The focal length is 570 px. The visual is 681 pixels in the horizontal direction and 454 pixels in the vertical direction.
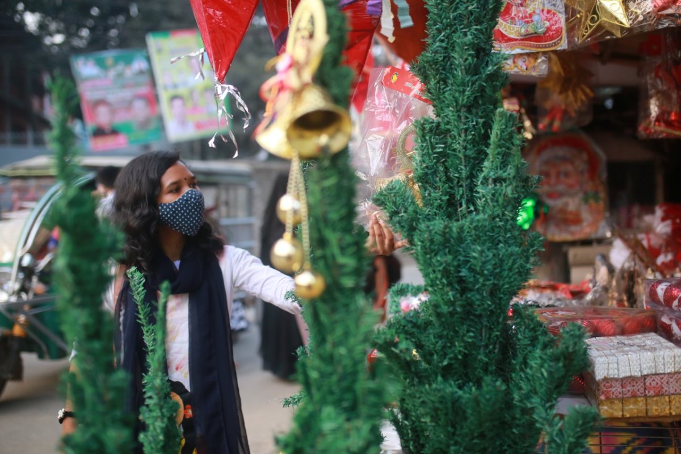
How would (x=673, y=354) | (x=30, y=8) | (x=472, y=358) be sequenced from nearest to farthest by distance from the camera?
(x=472, y=358) → (x=673, y=354) → (x=30, y=8)

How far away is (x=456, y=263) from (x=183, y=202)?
1088mm

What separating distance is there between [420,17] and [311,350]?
1.78 meters

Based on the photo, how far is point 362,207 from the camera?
6.70ft

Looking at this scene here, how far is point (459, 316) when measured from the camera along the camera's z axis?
1305mm

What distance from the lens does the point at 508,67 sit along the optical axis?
2.15 m

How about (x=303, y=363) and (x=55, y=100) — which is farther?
(x=303, y=363)

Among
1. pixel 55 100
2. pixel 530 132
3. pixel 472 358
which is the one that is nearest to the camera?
pixel 55 100

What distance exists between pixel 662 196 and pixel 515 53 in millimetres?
2939

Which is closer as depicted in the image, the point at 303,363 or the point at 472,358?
the point at 303,363

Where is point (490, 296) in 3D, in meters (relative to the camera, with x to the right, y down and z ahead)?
(0.34, 0.16, 1.30)

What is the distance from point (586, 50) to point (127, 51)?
805 centimetres

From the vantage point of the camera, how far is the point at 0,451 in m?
3.96

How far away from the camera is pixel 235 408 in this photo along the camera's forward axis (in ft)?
6.68

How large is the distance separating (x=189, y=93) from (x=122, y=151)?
5481 millimetres

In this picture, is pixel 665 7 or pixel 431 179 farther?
pixel 665 7

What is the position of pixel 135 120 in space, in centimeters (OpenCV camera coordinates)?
(-339, -176, 948)

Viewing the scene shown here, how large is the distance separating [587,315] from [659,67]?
166 cm

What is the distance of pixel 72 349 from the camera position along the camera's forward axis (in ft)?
3.45

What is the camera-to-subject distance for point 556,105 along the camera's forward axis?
11.8 ft

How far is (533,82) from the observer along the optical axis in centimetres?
364

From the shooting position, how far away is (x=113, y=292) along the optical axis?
6.71 feet

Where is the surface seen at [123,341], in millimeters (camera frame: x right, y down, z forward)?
(-737, 389, 1947)
